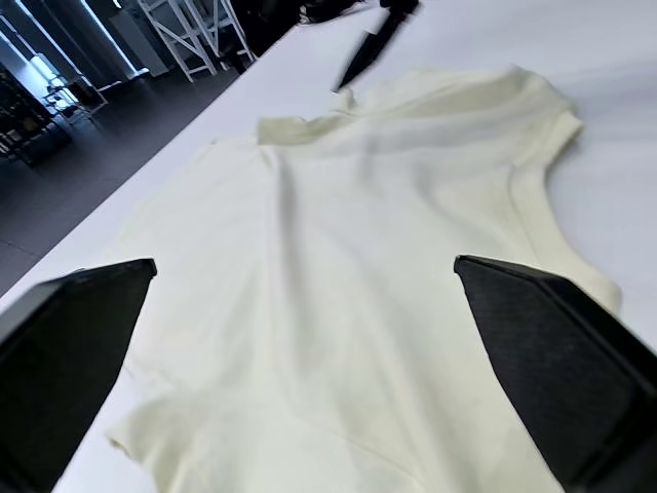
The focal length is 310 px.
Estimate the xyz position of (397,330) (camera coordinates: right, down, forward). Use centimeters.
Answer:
(4.3, 4.2, 18.4)

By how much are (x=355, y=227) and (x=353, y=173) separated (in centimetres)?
7.0

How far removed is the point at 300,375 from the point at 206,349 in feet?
0.265

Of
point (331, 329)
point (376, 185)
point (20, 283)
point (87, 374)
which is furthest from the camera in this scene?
point (20, 283)

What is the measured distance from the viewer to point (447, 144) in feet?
0.881

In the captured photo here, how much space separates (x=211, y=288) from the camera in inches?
10.43

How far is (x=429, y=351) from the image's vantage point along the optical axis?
17.0 cm

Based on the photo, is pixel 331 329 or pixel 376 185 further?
pixel 376 185

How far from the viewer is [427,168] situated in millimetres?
259

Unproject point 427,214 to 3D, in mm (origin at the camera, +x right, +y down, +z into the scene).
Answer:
(76, -34, 231)

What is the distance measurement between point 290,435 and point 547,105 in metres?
0.306

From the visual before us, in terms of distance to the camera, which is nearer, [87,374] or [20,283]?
[87,374]

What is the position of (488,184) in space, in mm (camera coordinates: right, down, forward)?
(116, -54, 223)

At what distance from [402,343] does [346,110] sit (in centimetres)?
30.1

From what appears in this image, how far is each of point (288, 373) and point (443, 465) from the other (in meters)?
0.094

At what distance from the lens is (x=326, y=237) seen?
25.1cm

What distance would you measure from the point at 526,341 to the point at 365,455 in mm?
115

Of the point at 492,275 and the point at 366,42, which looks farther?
the point at 366,42

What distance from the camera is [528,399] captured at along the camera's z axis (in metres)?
0.068

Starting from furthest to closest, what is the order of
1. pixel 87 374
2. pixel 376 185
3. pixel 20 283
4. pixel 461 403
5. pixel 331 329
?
pixel 20 283 > pixel 376 185 > pixel 331 329 > pixel 461 403 > pixel 87 374

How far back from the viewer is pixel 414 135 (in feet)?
0.955

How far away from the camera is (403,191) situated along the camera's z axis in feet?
0.835

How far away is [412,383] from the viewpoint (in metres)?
0.163
